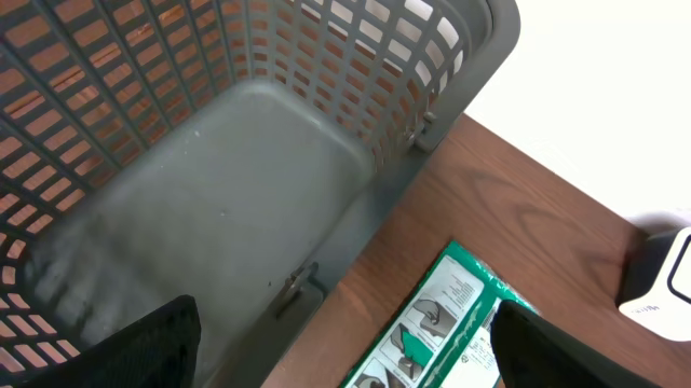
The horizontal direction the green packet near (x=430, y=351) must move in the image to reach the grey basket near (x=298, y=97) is left.
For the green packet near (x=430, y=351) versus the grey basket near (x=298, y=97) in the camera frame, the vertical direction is down.
